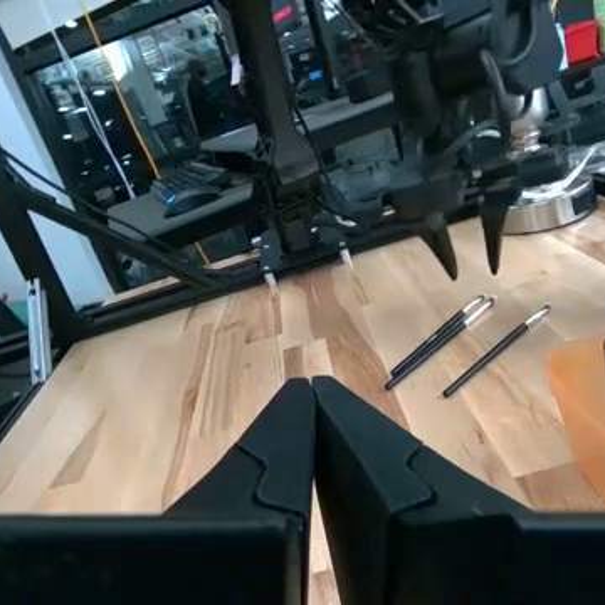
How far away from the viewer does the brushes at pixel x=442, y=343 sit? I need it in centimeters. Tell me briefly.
46.6 cm.
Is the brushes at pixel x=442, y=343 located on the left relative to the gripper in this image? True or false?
False
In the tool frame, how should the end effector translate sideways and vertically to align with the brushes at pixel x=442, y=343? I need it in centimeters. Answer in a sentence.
Move 13.9 cm right and 14.1 cm down.
